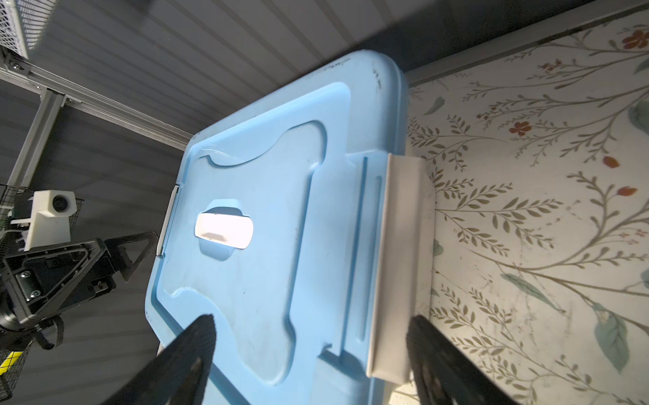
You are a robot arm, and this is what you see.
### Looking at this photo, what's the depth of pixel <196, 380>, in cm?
8.0

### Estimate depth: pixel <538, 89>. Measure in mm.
236

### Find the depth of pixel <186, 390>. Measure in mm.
78

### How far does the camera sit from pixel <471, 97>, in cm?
27.2

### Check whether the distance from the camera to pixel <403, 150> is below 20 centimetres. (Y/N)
Y.

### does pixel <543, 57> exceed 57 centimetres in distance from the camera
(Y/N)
N.

